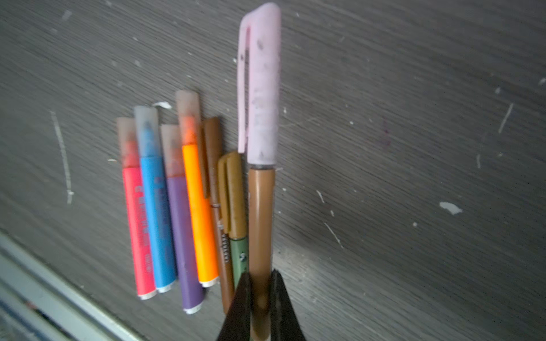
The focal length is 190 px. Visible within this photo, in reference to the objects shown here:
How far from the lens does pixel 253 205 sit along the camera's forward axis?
0.261 feet

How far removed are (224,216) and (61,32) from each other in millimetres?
203

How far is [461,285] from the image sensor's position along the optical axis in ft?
0.428

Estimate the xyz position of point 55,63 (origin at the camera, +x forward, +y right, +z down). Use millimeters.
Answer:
(156, -189, -88)

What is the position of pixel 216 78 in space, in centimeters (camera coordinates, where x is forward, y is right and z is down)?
(14.0, -4.3, -6.3)

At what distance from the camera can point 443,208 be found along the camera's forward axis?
129 mm

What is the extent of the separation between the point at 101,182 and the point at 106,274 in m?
0.078

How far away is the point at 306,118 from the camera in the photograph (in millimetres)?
135

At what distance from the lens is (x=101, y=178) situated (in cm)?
15.7

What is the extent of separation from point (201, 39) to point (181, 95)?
44mm

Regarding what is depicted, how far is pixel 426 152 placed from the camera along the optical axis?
12.8cm

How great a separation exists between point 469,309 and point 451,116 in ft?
0.382

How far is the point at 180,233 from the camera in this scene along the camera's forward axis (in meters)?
0.136

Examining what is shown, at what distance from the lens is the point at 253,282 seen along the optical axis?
0.272 feet

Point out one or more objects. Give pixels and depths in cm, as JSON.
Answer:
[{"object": "brown pen", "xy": [261, 221], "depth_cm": 8.0}]

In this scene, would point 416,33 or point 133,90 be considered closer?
point 416,33
